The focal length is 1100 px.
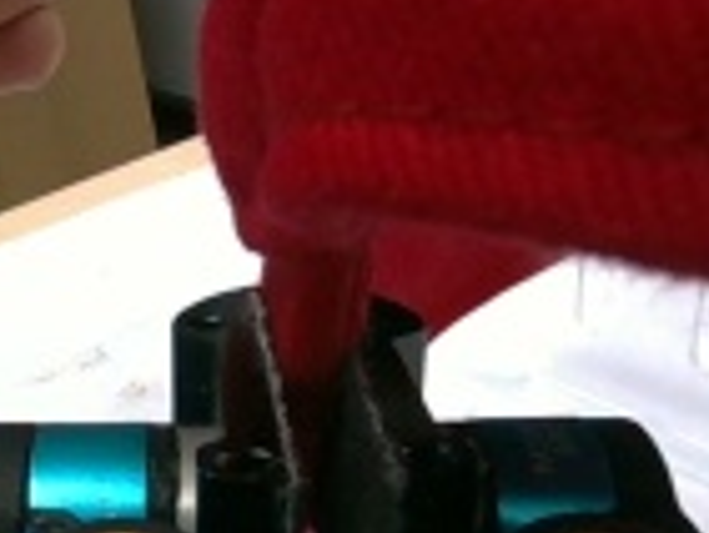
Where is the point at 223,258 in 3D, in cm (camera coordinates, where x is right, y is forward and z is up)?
(-6.1, 49.6, 0.3)

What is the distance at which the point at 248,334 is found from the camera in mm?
115

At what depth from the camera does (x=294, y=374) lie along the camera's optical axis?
10.6cm

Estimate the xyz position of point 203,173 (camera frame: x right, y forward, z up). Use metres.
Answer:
(-0.084, 0.597, 0.050)

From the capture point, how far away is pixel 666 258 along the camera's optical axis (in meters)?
0.072

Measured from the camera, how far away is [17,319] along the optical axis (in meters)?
0.463

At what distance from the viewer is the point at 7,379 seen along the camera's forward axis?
0.415m

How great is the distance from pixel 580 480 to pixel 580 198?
1.18 inches

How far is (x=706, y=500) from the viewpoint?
31.5 centimetres

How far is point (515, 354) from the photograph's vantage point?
1.297 feet

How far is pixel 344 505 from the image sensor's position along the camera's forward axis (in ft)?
0.312

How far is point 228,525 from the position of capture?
0.083 m

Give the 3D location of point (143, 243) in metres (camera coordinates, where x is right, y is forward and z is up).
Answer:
(-0.103, 0.522, 0.011)
